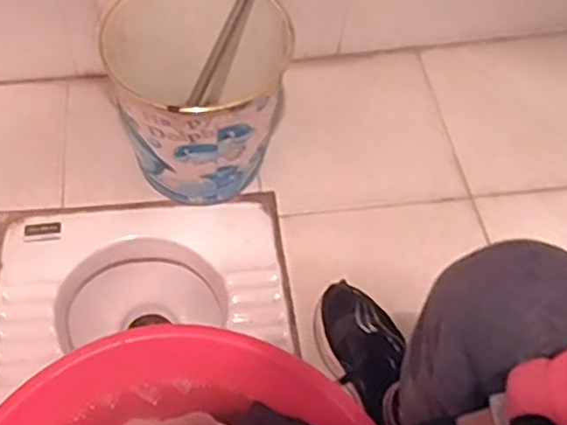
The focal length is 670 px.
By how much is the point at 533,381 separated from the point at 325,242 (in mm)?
653

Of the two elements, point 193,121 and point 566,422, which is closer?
point 566,422

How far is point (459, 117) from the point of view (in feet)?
3.817

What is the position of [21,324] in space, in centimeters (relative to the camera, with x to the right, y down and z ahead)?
(-36.8, 15.9, 91.5)

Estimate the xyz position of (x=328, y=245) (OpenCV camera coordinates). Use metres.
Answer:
(0.062, 0.046, 1.017)

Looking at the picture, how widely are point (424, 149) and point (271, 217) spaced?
279 mm

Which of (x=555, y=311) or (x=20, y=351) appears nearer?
(x=555, y=311)

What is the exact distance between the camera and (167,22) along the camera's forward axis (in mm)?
1005

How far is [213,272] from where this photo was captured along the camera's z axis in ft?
3.326

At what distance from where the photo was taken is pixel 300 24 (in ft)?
3.847

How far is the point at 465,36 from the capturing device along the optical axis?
4.276 ft

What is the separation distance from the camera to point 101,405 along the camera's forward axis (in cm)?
78.3

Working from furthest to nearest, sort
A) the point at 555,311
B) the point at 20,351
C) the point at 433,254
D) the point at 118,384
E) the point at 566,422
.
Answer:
the point at 433,254, the point at 20,351, the point at 118,384, the point at 555,311, the point at 566,422

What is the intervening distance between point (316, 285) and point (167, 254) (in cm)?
22.9

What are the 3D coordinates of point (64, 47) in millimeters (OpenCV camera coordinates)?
(-375, -282, 1092)

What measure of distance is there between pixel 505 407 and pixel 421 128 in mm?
815

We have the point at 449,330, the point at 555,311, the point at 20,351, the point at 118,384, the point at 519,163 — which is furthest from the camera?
the point at 519,163

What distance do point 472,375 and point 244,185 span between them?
623 mm

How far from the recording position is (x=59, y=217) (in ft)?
3.333

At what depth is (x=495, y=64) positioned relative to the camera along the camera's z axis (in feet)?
4.044

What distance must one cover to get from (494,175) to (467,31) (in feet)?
1.088

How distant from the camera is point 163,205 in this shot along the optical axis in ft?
3.404
